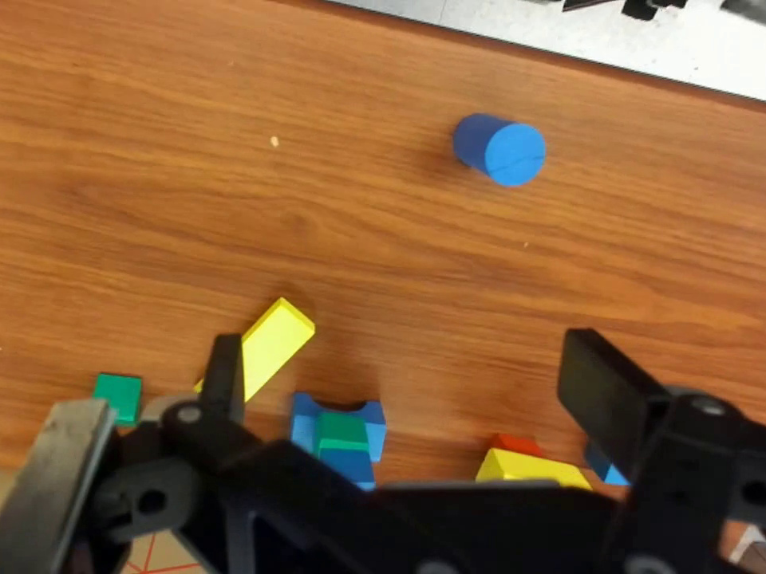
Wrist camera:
The camera is separated from the blue cylindrical block by 0.289 m.
The physical width of the blue cylindrical block comes out to 0.028 m.
